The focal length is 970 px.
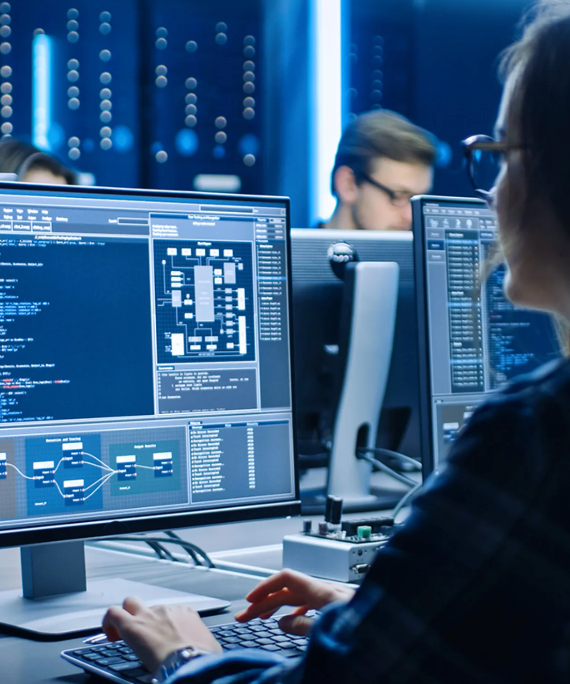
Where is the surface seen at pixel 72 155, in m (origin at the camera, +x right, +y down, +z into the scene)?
(-0.94, -0.82, 4.29)

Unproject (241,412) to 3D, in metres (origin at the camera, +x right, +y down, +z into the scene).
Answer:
(-0.05, 0.09, 1.21)

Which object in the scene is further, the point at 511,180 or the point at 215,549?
the point at 215,549

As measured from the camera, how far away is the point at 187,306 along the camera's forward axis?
3.85 feet

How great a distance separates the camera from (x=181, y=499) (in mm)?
1165

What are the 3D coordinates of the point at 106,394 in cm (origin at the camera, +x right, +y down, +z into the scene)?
(-20, 6, 112)

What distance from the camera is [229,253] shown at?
1.21 m

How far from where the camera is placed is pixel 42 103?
4.24 metres

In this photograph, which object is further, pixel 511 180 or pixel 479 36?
pixel 479 36

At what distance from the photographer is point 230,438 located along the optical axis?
1199 millimetres

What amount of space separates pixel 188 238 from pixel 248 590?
0.45 metres

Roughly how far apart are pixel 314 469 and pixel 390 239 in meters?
0.50

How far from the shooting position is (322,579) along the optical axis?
1.24m

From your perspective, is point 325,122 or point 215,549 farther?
point 325,122

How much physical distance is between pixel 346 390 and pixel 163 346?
569mm

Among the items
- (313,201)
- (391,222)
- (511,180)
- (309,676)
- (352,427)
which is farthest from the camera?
(313,201)

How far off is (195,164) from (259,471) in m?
3.46

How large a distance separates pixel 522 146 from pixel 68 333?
60 cm

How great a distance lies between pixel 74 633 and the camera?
104cm

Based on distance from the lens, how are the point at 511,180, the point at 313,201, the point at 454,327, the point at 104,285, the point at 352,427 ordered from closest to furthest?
the point at 511,180 < the point at 104,285 < the point at 454,327 < the point at 352,427 < the point at 313,201

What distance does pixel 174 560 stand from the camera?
144cm

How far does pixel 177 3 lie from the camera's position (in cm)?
447

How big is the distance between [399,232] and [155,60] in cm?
296
